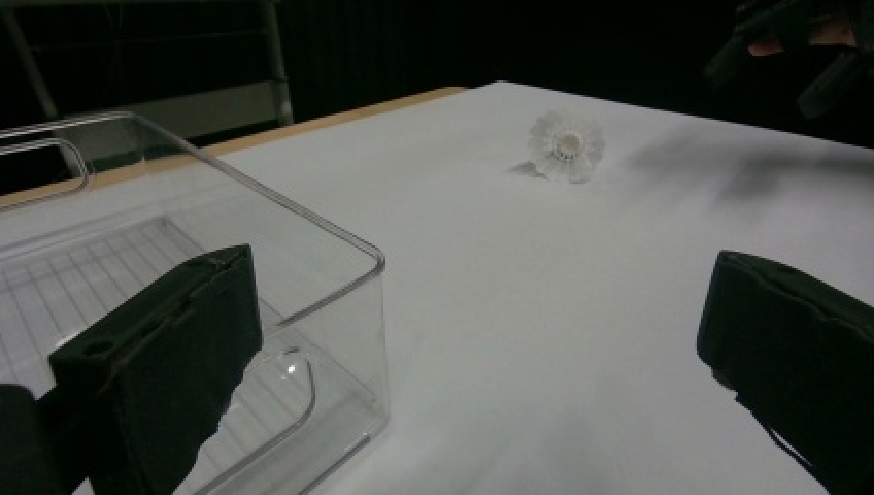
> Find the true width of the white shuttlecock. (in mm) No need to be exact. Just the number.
62
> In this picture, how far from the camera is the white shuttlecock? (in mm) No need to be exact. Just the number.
394
